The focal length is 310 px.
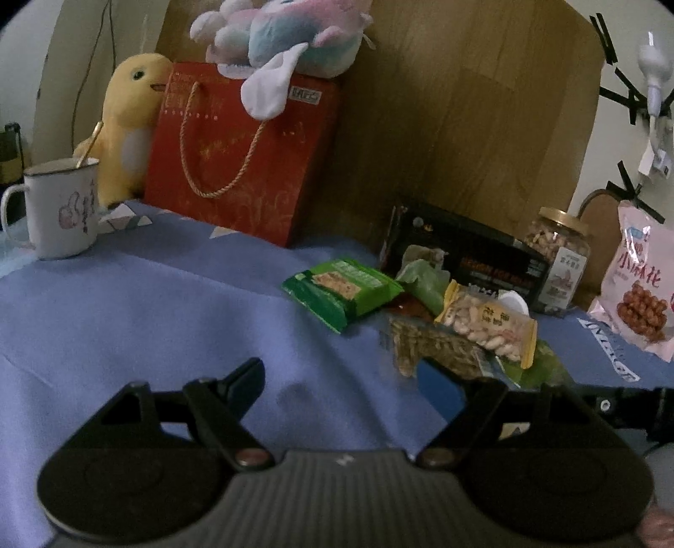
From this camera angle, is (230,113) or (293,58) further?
(230,113)

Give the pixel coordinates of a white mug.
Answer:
(59, 207)

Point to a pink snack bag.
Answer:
[640, 287]

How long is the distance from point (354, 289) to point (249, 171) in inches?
7.03

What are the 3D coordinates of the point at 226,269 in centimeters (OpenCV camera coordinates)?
(-10.2, -1.8, 25.6)

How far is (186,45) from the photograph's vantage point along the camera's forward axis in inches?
12.94

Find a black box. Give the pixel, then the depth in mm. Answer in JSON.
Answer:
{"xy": [464, 249], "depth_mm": 317}

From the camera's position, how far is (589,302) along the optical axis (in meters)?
0.453

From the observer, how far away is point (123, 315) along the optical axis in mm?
170

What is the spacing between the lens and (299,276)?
9.76 inches

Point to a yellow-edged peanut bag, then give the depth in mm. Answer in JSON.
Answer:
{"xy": [489, 326], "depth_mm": 235}

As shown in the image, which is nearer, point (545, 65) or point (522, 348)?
point (522, 348)

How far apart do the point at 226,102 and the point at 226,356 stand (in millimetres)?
267

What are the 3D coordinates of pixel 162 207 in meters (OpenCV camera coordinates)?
(-0.221, -0.100, 0.324)

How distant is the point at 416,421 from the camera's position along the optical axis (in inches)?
6.42

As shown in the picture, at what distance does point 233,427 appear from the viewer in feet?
0.225

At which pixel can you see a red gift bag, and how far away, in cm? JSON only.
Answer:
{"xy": [240, 156], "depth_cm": 29.9}

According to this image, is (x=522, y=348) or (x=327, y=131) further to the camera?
(x=327, y=131)

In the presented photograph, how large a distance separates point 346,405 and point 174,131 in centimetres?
34.0

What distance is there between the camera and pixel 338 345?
0.685 ft

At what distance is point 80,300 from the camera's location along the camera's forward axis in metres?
0.165

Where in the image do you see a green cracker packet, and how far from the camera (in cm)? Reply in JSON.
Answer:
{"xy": [342, 292], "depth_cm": 23.4}

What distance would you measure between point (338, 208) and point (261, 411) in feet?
1.146
